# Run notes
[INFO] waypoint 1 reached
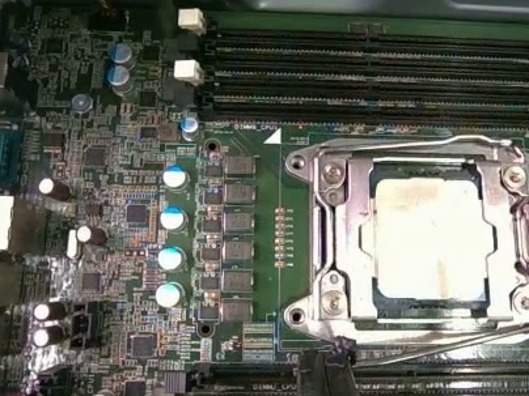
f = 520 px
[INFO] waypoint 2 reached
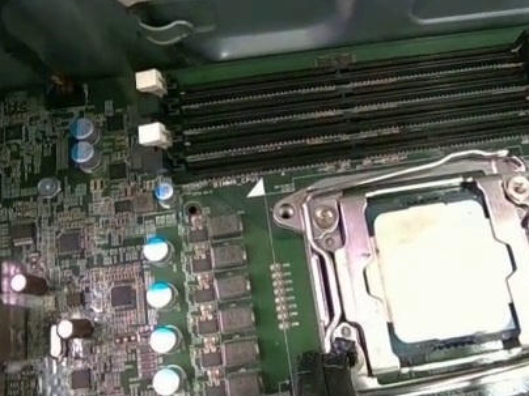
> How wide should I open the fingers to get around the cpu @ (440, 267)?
50mm.
